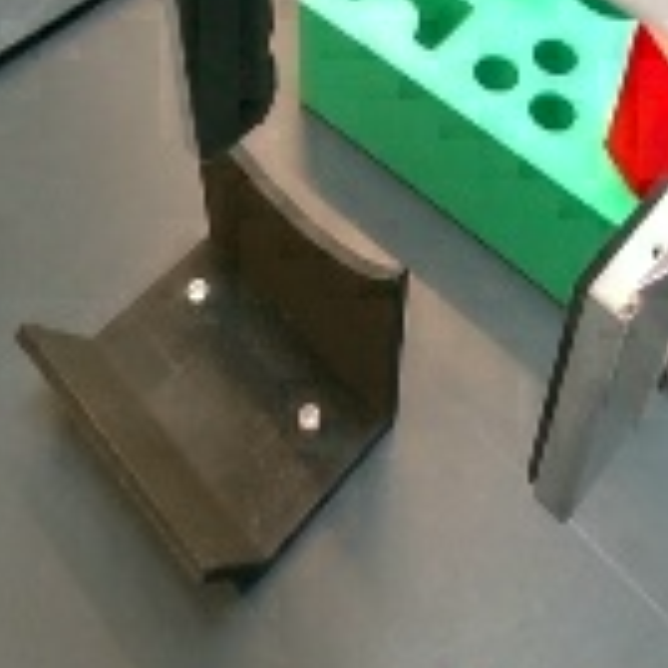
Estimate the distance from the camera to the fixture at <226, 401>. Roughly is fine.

34 centimetres

